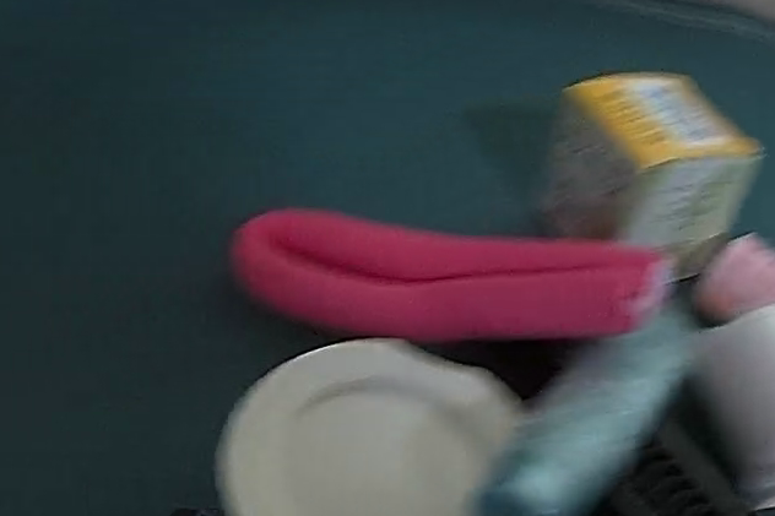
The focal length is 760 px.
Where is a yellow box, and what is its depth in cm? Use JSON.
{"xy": [649, 163], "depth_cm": 20.3}
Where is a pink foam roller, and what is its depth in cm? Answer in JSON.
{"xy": [440, 286], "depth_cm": 19.0}
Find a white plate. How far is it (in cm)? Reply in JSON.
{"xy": [361, 470], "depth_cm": 15.5}
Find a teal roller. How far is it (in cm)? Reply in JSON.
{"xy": [587, 433], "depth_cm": 15.1}
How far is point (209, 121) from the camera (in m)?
0.267
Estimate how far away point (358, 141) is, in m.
0.272
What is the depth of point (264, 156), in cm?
25.7
